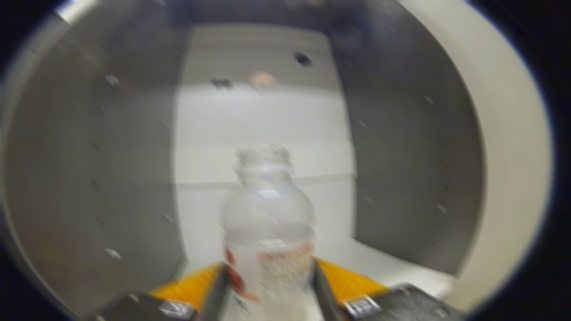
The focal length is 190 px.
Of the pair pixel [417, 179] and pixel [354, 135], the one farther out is pixel [354, 135].
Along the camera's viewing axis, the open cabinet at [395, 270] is 22.5 centimeters out.
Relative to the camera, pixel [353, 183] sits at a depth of 40.5 centimeters.
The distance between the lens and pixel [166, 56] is 22.1 centimeters.
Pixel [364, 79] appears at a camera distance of 34.0 centimeters.
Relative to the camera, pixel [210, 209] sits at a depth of 31.1 centimeters.
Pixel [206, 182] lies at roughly 31.4 centimeters from the camera.
